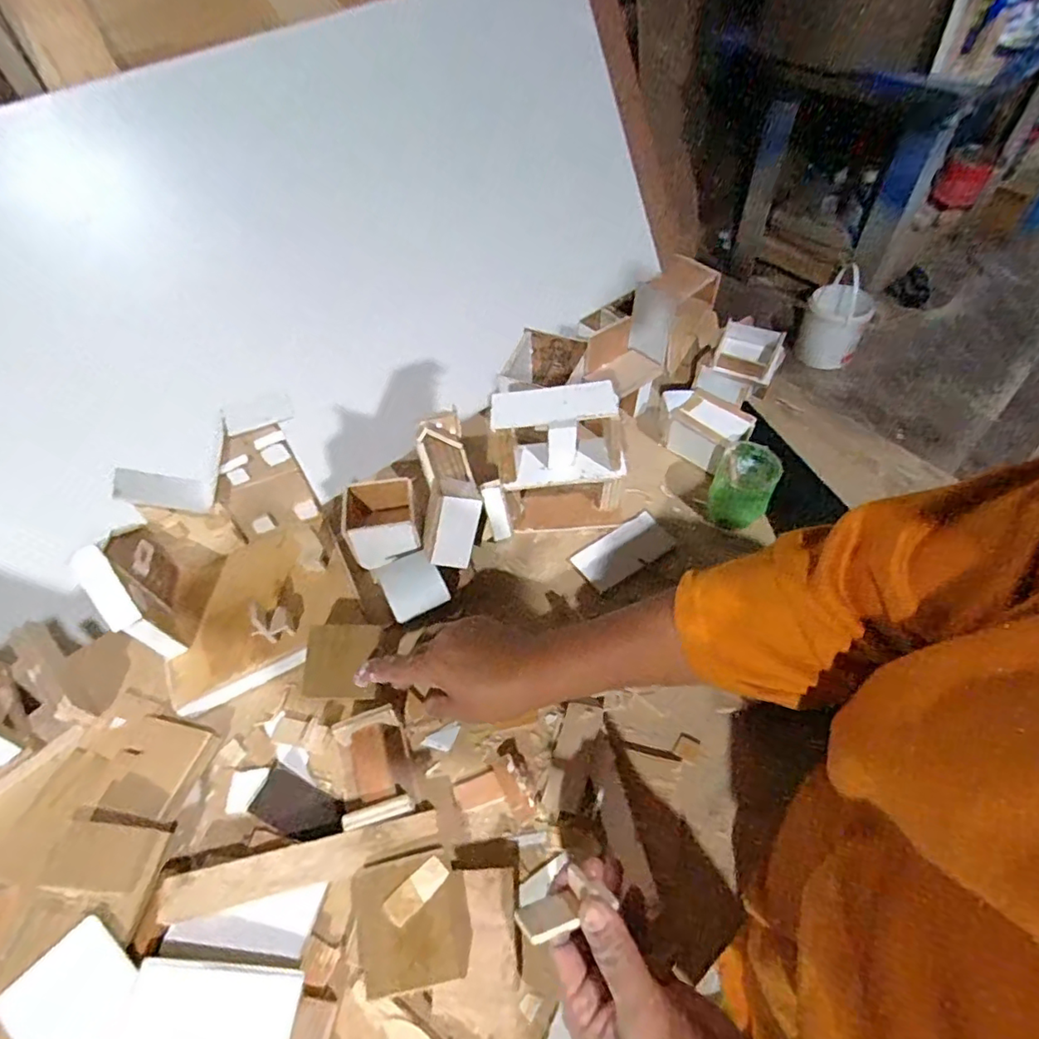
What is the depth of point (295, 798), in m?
0.429
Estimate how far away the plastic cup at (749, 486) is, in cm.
56.9
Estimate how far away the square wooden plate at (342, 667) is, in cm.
47.6
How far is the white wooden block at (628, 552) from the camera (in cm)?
57.1
